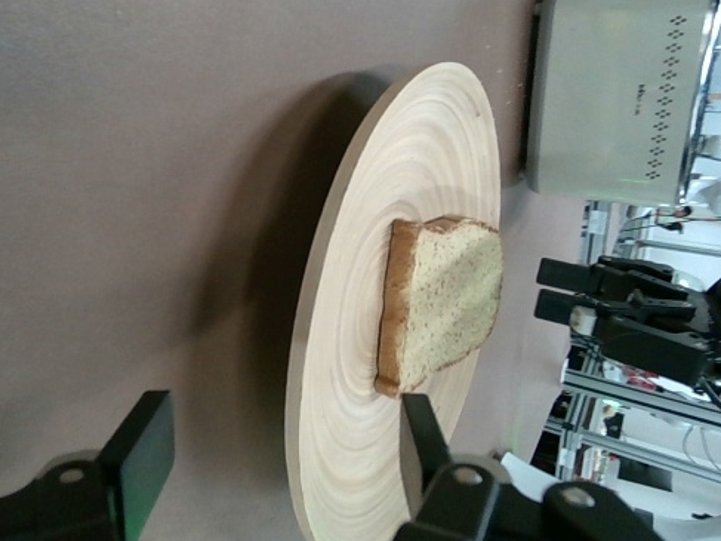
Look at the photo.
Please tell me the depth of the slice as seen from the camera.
Approximately 39.0 centimetres.

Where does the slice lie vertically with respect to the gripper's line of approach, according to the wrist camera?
Up 1.1 centimetres.

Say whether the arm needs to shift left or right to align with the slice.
Right.

